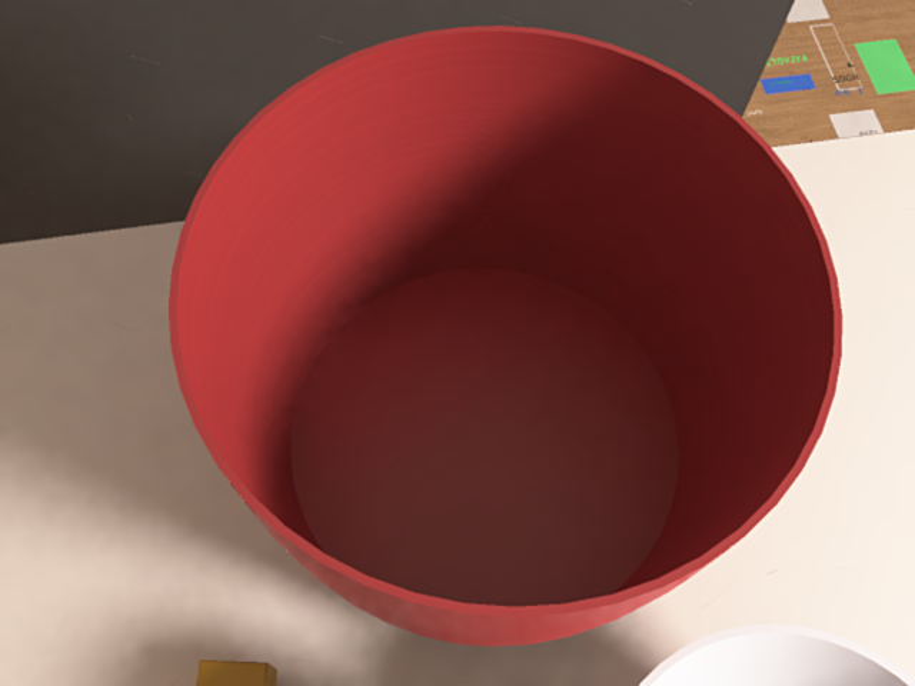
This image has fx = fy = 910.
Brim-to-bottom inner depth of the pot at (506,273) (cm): 16.6
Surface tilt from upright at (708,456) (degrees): 9
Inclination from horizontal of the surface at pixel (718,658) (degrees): 64
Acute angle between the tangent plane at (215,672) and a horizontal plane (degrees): 0
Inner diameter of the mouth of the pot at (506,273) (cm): 23.4
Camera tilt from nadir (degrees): 26
